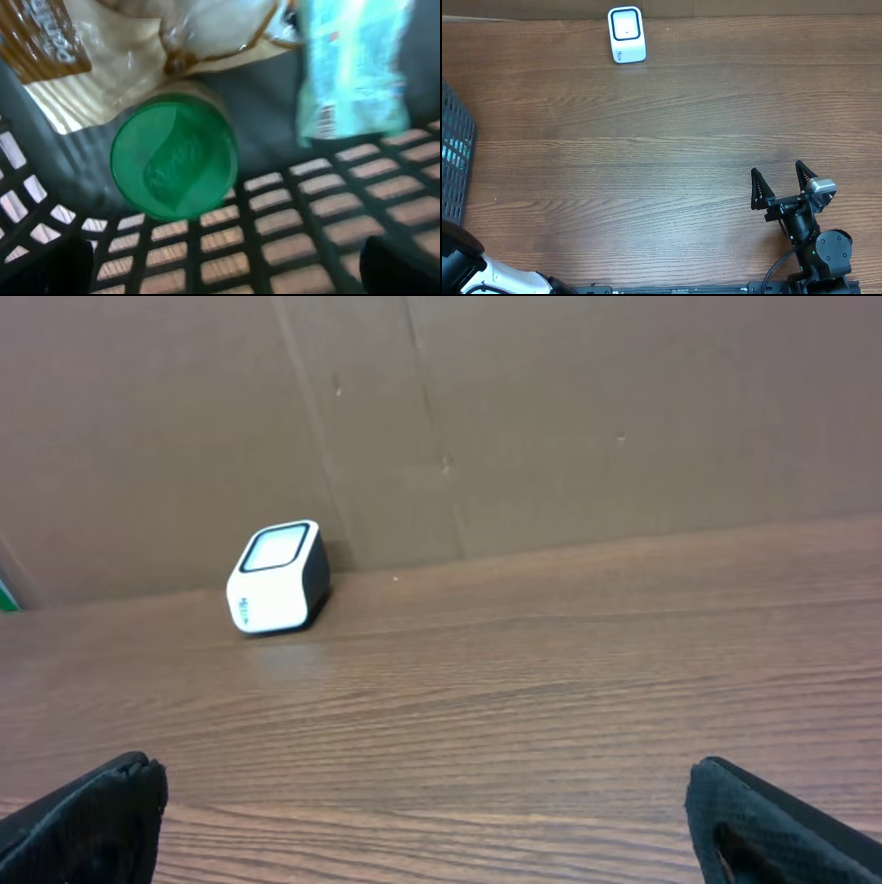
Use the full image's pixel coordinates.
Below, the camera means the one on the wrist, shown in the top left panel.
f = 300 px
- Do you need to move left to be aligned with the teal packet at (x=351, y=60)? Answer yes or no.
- no
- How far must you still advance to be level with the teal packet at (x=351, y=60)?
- about 128 mm
